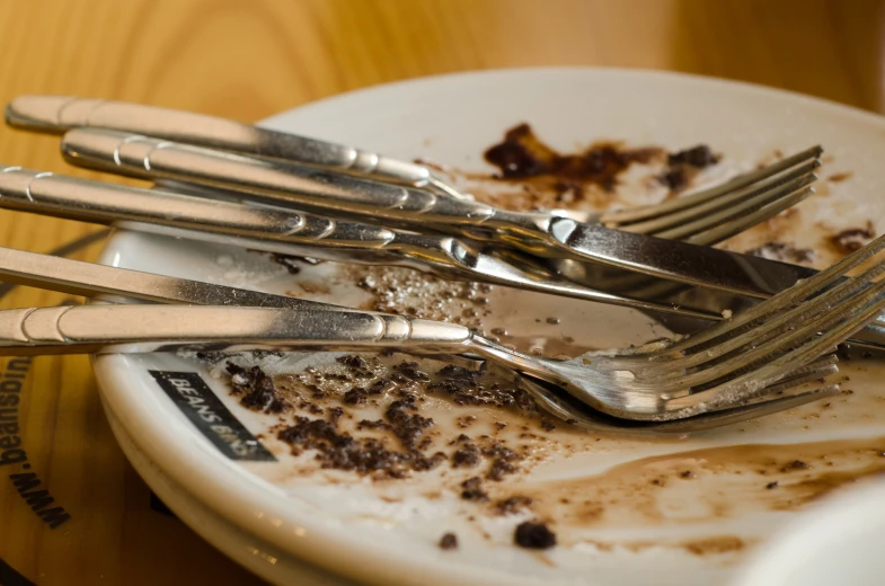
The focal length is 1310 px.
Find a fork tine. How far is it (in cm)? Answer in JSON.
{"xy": [711, 191], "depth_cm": 28.6}
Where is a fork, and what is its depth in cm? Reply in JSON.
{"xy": [389, 169], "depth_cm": 27.9}
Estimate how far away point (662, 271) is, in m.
0.253
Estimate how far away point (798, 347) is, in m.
0.235
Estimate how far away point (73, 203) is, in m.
0.247
